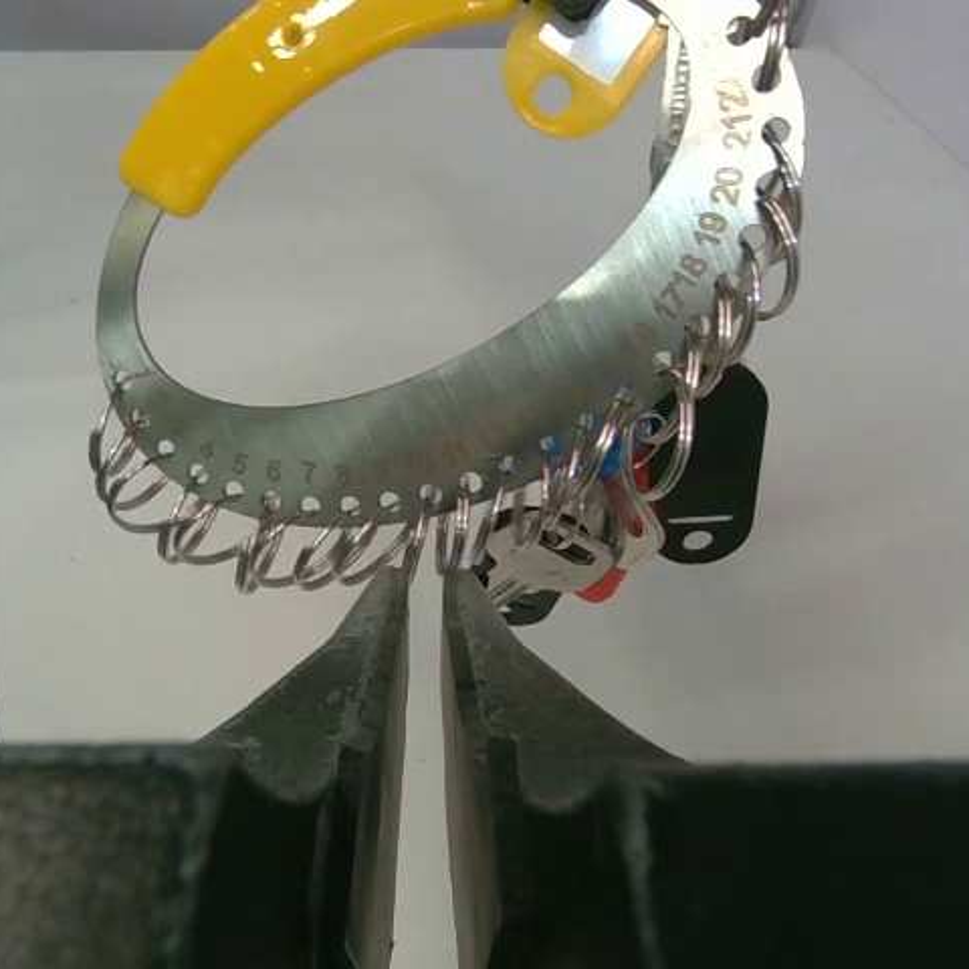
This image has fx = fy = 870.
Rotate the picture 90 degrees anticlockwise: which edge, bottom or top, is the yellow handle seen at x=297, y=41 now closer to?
bottom
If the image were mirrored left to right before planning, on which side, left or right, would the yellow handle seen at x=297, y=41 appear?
right
